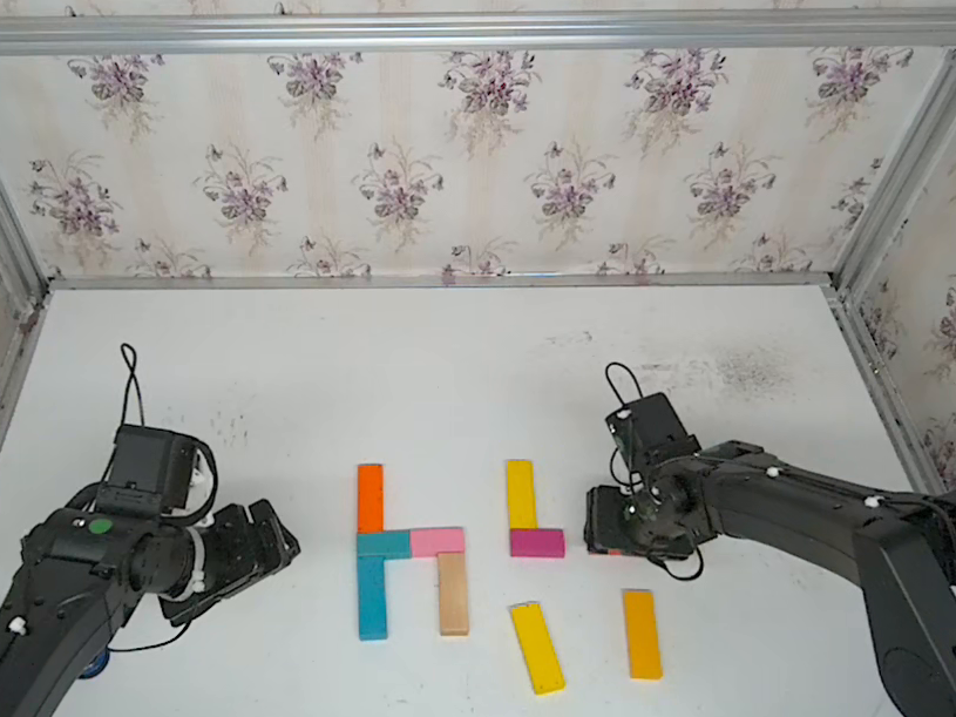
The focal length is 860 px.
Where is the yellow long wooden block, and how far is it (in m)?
(544, 675), 0.874 m
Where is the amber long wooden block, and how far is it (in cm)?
(645, 646), 88.9 cm
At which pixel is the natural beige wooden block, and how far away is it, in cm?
(453, 570), 93.9 cm
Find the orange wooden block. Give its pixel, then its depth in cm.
(371, 477), 101.3 cm
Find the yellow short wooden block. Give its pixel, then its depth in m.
(522, 481), 1.012 m
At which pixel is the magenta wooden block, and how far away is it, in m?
(522, 542), 0.961 m
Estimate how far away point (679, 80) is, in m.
1.049
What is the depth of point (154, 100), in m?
1.050
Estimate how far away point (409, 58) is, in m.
1.023
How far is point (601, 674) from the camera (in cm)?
87.9
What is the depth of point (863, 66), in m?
1.029
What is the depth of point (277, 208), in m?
1.177
